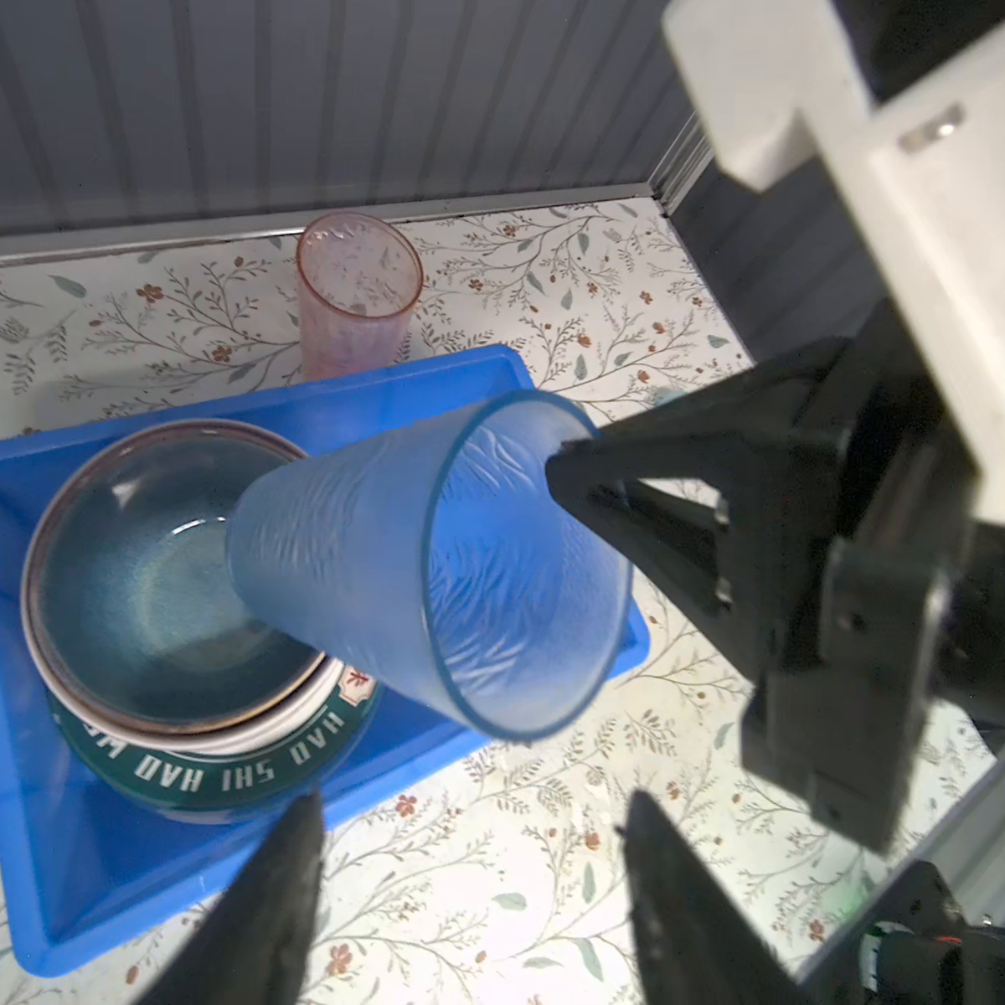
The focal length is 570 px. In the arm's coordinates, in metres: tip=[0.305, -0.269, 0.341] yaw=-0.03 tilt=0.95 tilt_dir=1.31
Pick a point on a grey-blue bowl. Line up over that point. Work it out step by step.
Grey-blue bowl: at (133, 574)
Spot straight below the gripper: (311, 801)
Gap right in the picture ≈ -0.114 m
Gap up in the picture ≈ 0.107 m
Picture right, in the arm's axes = (cos(yaw), sin(yaw)) = (cos(-0.03), sin(-0.03)) = (1.000, -0.030)
Picture up, in the arm's axes = (-sin(yaw), cos(yaw)) = (0.030, 1.000)
Move = gap right × picture right + gap up × picture up = -0.114 × (1.000, -0.030) + 0.107 × (0.030, 1.000) = (-0.111, 0.110) m
New position = tip + move = (0.305, -0.269) + (-0.111, 0.110) = (0.194, -0.159) m
Distance to move = √((-0.111)² + 0.110²) = 0.156 m
Lined up before moving (within 0.02 m)? 0.156 ≥ 0.02, so no
